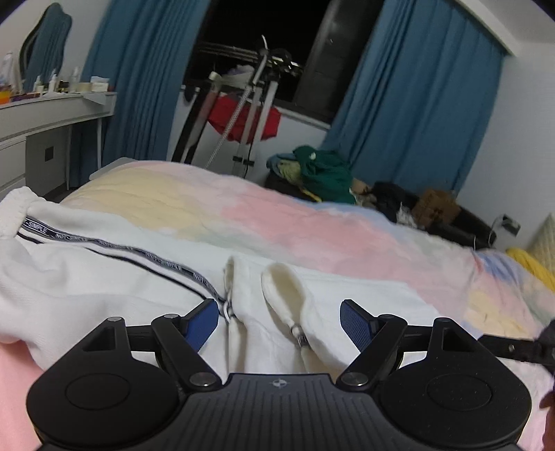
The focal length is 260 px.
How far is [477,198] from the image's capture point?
1.787m

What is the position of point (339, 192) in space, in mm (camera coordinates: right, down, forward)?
(331, -263, 1423)

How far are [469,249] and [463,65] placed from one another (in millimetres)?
1764

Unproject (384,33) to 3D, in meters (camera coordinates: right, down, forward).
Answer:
(0.734, -1.469, 1.287)

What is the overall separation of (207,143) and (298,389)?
1714 millimetres

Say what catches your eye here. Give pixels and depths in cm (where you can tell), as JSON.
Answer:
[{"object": "white hooded garment", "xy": [104, 277], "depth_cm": 19.9}, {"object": "white desk", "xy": [52, 115]}, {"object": "drying rack", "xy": [249, 104]}, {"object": "pastel bedspread", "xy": [277, 215], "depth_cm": 57.0}]

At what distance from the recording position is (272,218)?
554 millimetres

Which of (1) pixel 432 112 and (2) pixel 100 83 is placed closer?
(2) pixel 100 83

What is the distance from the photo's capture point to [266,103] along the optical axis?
1105mm

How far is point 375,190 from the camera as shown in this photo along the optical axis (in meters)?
1.673

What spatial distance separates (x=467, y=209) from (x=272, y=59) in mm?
2046

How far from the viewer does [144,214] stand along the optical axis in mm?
378

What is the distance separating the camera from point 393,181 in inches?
74.50

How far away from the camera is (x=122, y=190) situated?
40.9cm

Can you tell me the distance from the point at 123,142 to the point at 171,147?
0.388m

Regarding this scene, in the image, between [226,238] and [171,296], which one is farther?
[226,238]

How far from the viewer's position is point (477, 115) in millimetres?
1618

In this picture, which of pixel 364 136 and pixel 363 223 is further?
pixel 364 136
